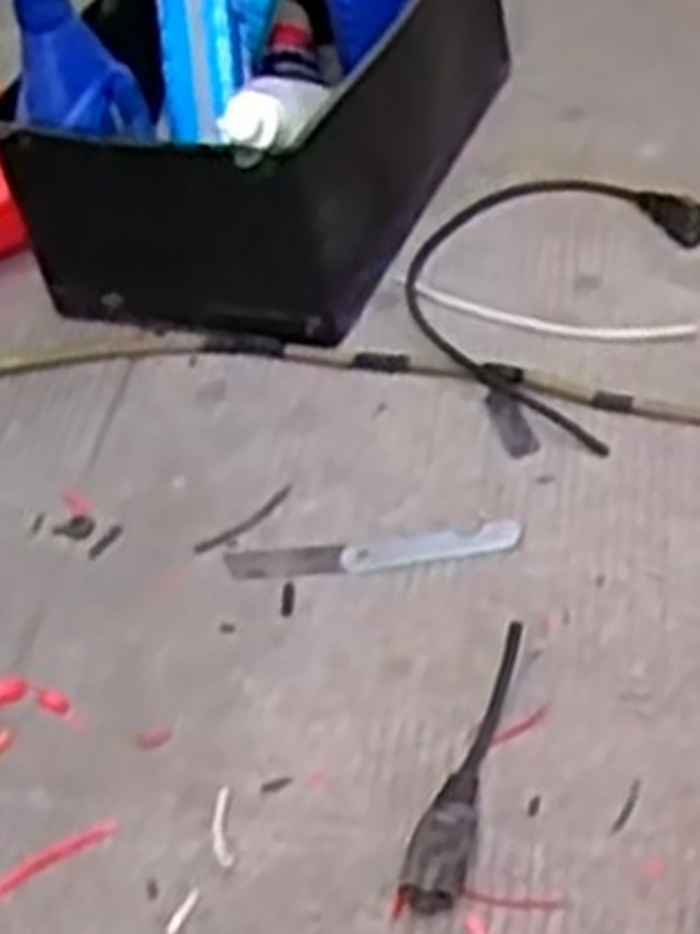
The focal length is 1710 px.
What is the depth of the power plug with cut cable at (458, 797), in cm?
73.0
